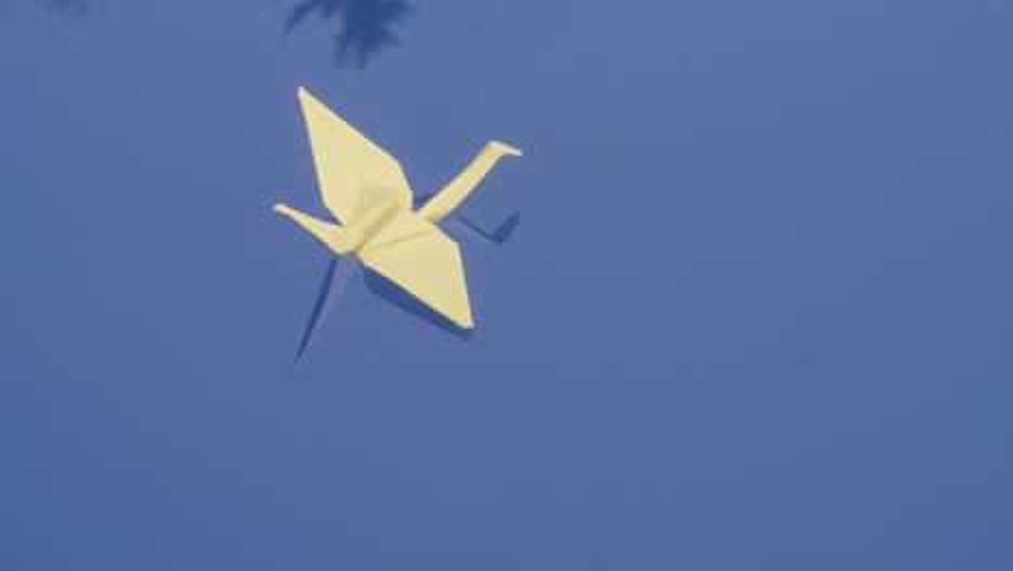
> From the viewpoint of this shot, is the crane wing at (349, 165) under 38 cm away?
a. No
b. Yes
a
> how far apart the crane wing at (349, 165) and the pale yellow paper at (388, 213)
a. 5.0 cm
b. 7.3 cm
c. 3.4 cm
c
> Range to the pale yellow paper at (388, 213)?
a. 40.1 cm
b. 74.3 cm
b
